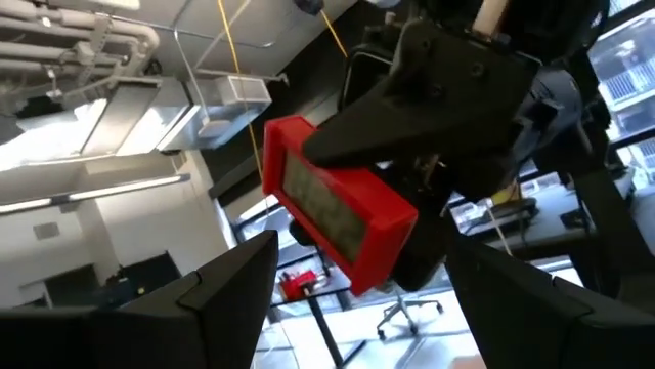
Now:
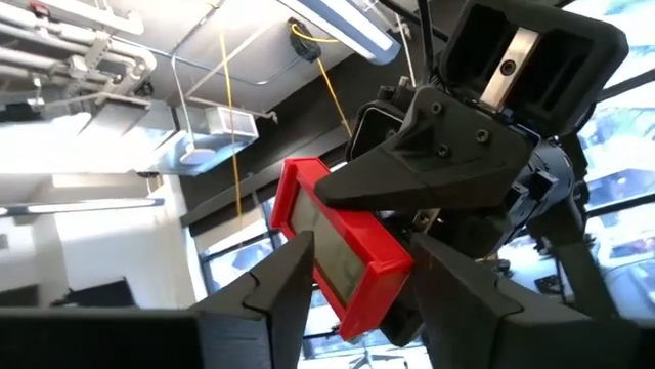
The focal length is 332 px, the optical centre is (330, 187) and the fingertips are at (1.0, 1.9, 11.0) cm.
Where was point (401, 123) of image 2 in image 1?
[390, 66]
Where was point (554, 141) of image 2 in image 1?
[560, 65]
